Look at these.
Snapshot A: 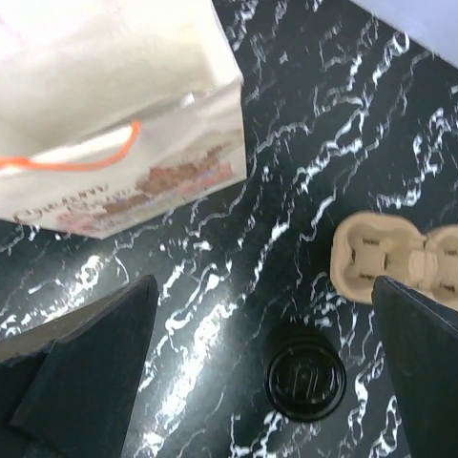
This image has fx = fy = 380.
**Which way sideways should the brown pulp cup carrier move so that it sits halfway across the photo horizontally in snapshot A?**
left

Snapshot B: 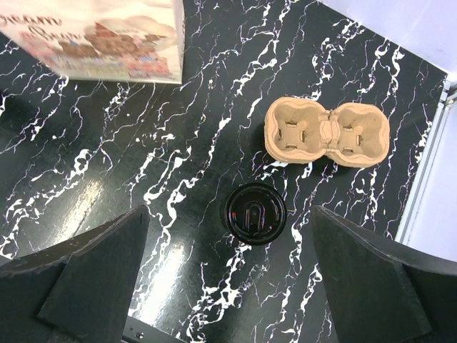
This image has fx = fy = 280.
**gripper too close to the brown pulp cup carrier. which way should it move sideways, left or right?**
left

